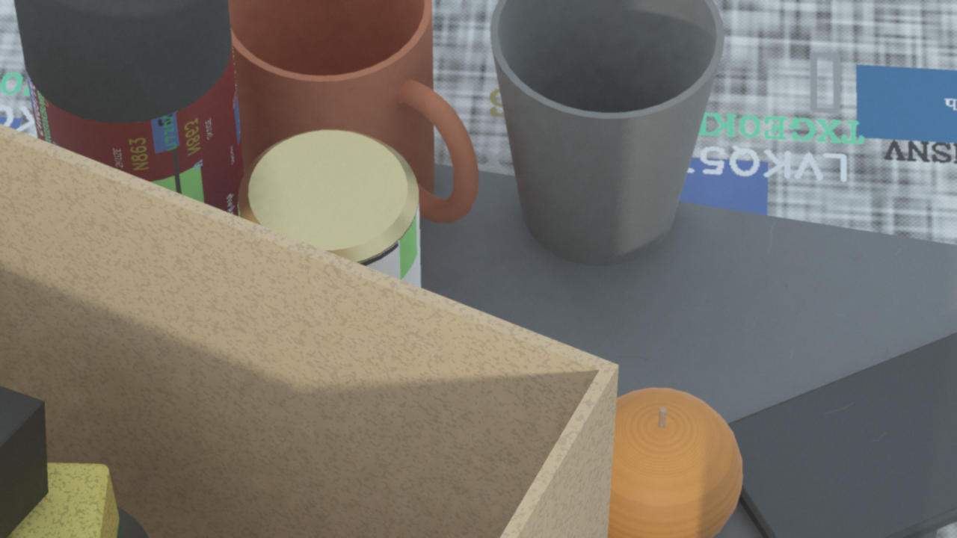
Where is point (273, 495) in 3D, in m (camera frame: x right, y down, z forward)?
(-0.072, 0.080, 1.018)

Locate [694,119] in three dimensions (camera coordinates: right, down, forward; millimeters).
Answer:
(84, -58, 1123)

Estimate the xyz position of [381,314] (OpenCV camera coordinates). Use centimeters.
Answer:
(-3.0, 1.4, 90.4)

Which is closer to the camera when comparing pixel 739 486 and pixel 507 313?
pixel 739 486

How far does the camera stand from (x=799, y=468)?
110.8 centimetres

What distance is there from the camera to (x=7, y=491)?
0.924 metres

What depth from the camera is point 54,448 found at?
42.01 inches

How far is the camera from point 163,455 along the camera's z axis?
103.3cm

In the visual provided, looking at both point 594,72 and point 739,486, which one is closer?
point 739,486

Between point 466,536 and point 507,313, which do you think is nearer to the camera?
point 466,536

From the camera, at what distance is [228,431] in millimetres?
1000

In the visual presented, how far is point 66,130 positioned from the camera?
1.043 meters

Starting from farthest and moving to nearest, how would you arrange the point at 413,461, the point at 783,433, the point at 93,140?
the point at 783,433 > the point at 93,140 > the point at 413,461

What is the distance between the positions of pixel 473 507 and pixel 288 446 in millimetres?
72

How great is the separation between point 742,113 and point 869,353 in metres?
0.138

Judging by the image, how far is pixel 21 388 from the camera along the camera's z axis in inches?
41.18

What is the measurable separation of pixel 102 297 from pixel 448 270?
0.776 feet

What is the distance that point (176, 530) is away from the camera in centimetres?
106.9

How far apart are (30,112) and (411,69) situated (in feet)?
0.661

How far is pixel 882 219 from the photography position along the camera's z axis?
1200 mm

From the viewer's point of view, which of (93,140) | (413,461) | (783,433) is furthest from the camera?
(783,433)

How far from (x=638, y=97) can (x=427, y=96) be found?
0.116 metres

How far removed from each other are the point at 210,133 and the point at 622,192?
17.6cm
